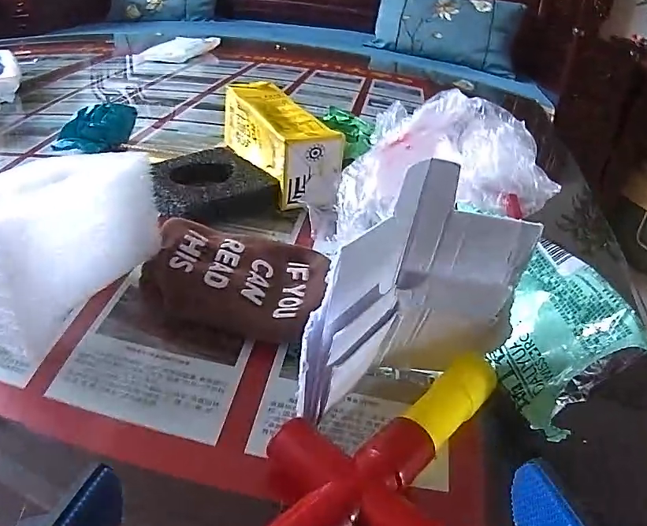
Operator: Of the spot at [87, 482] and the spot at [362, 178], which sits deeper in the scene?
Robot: the spot at [362, 178]
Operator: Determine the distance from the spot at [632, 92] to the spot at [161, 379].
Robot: about 56.0 in
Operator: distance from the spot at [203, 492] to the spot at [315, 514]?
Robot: about 1.7 in
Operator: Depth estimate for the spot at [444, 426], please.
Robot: about 6.0 in
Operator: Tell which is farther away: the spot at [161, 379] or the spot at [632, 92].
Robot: the spot at [632, 92]
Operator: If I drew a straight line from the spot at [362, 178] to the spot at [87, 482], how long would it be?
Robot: about 7.4 in
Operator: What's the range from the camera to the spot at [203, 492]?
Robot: about 5.5 in
